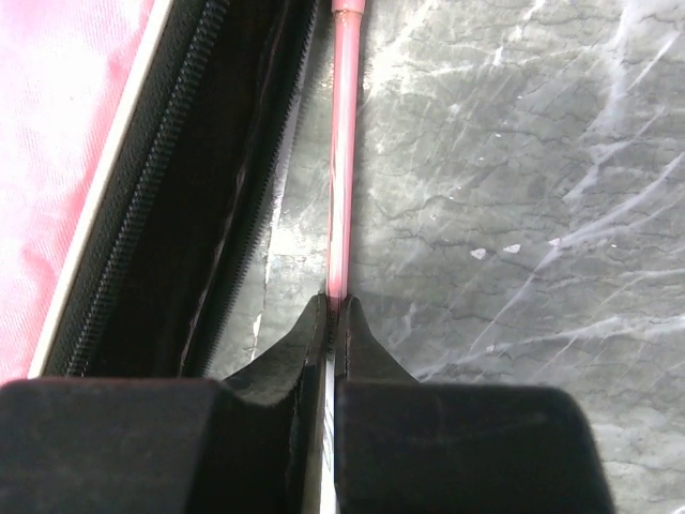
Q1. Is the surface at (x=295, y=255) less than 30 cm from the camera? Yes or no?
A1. yes

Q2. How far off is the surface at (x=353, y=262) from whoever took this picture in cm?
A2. The surface at (x=353, y=262) sits about 14.5 cm away.

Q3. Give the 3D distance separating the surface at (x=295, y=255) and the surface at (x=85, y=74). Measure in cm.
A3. Around 8.9 cm, point to point.

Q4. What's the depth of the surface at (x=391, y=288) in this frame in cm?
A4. About 14.6 cm.

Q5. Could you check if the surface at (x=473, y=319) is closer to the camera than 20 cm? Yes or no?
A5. yes

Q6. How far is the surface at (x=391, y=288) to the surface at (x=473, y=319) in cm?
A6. Roughly 3.1 cm.

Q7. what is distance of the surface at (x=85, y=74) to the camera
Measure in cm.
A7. It's about 13.3 cm away.

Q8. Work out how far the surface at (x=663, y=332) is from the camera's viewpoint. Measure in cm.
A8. Its depth is about 13.8 cm.

